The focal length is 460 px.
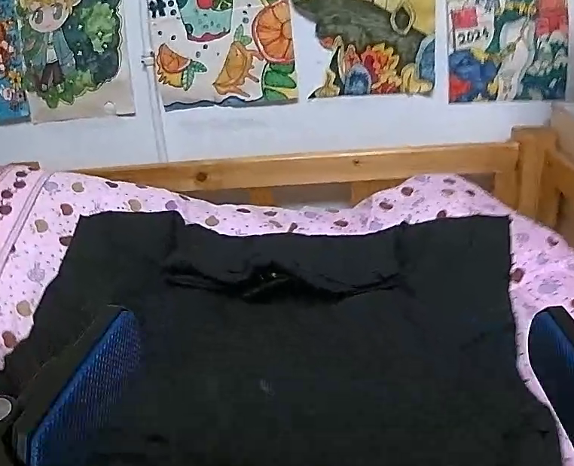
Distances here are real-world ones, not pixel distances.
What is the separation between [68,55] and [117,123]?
0.174 meters

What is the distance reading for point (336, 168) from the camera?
2.667 ft

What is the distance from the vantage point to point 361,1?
2.394ft

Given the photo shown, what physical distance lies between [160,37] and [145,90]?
0.351ft

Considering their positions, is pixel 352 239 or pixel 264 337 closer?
pixel 264 337

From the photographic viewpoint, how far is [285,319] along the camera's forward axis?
410 mm

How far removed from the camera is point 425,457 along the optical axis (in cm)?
27.1

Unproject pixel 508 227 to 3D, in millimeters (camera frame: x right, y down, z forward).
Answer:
(235, -1, 459)

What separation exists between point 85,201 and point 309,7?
1.617 feet

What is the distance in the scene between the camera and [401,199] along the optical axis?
63.5 centimetres

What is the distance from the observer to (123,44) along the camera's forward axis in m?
0.791

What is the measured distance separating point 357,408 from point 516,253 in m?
0.289

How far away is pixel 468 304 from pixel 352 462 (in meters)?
0.198

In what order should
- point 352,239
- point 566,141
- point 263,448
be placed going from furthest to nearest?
point 566,141
point 352,239
point 263,448

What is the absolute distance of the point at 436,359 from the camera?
36.3 cm

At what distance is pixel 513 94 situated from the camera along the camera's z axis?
30.91 inches

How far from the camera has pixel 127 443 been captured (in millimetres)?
301

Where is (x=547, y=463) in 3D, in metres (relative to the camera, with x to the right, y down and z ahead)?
(0.165, 0.160, 0.246)

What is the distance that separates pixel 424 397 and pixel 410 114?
2.032 ft

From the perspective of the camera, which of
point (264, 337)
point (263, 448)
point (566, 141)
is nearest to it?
point (263, 448)

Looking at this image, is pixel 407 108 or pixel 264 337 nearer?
pixel 264 337

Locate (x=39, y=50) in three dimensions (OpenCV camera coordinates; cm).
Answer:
(-51.6, -35.1, 80.1)

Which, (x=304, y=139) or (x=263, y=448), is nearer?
(x=263, y=448)
